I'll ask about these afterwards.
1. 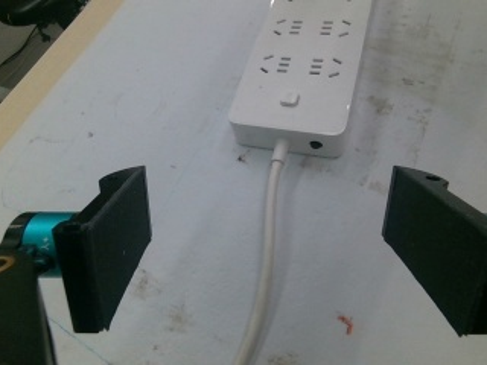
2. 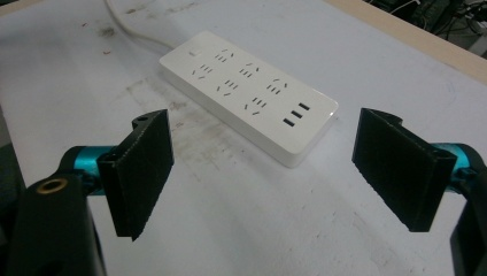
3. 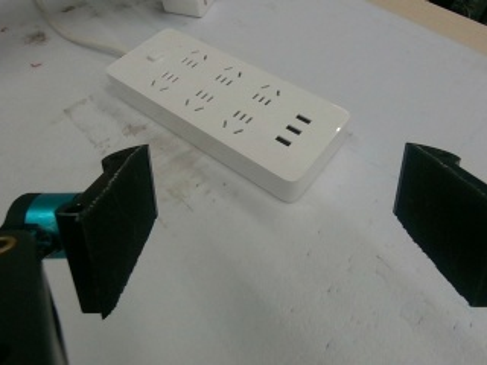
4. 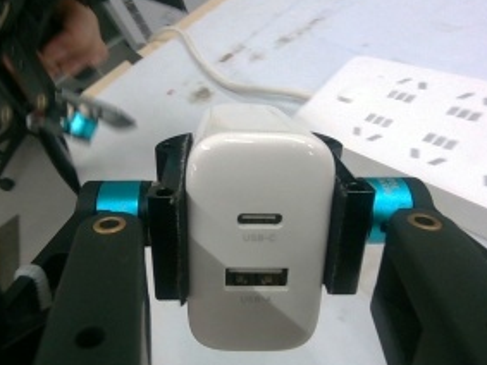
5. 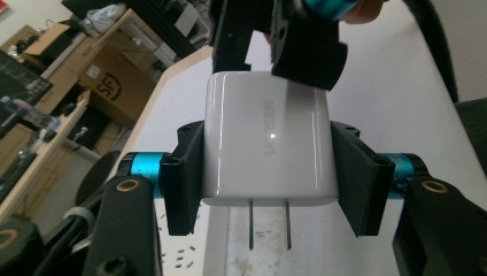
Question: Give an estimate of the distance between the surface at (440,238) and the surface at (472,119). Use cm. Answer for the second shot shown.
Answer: 16

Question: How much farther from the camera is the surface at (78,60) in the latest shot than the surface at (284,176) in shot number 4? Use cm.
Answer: 216

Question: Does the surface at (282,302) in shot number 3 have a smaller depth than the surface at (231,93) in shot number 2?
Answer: yes

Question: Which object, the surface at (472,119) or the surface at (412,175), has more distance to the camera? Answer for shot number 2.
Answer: surface at (472,119)

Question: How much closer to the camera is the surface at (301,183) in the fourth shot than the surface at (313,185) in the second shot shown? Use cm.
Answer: 16

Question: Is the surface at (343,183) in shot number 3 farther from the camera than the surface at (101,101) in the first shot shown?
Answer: no

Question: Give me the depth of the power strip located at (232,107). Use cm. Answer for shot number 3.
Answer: 27

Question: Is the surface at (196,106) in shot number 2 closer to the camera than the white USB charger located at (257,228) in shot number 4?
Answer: no

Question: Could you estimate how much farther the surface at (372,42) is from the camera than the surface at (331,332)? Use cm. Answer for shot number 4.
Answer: 15

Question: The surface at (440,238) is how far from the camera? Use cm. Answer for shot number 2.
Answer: 22

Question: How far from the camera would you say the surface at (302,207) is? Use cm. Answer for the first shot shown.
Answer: 23

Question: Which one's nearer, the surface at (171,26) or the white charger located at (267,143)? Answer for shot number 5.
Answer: white charger located at (267,143)

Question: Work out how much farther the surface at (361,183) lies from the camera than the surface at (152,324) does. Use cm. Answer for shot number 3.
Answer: 5

